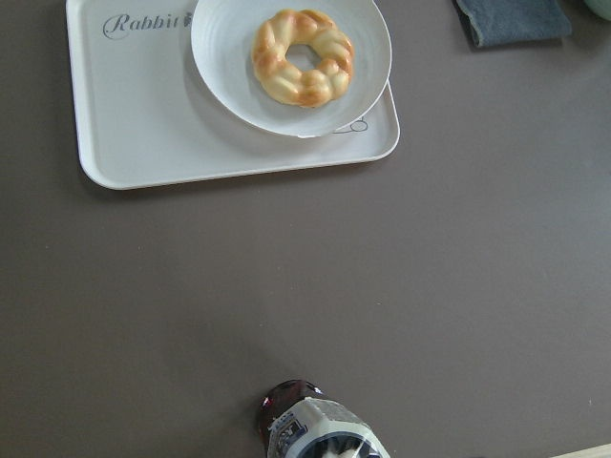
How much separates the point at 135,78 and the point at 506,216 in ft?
1.32

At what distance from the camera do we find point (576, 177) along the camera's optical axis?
19.38 inches

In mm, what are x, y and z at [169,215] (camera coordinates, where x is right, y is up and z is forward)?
(-126, 15, 411)

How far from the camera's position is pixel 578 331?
455 millimetres

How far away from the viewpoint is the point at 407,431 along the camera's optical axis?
40.7 cm

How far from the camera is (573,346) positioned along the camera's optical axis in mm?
451

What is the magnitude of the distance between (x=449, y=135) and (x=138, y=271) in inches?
13.49

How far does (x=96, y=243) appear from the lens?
0.40 metres

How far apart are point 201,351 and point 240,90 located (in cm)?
25.3

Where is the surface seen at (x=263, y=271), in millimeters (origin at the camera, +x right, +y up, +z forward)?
(-40, -37, 415)

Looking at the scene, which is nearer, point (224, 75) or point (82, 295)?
point (82, 295)

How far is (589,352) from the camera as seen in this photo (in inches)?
17.80

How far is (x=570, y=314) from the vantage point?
458 millimetres

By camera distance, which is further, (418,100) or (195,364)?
(418,100)

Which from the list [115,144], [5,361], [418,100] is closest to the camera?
[5,361]

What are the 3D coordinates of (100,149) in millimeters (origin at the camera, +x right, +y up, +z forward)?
(-190, 76, 411)

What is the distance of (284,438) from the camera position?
0.875ft

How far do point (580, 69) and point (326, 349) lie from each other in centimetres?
44.5

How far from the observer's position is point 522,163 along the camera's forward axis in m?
0.48

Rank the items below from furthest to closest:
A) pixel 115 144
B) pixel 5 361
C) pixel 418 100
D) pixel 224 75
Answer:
pixel 418 100
pixel 224 75
pixel 115 144
pixel 5 361

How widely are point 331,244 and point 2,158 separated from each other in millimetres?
309

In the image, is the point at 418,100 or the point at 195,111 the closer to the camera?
the point at 195,111

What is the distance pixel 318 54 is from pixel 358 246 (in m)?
0.20
